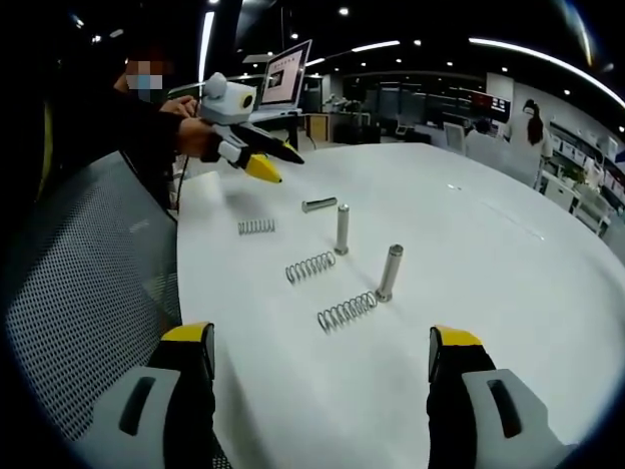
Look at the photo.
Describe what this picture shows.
A wide-angle view from between two gripper jaws shows a white table with metal coil springs and metal pins on it, with a person holding another gripper device at the left and a lab-like room behind.
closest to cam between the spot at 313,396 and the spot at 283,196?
spot at 313,396
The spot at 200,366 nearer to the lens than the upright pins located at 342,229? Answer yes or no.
yes
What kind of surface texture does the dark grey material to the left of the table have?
It has a mesh texture covered in many tiny holes.
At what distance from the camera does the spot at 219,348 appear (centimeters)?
14.6
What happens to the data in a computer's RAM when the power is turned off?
It is normally lost, because RAM needs power to hold its data.
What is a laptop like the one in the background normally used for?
It is normally used for computing tasks such as writing, browsing the web or running software.
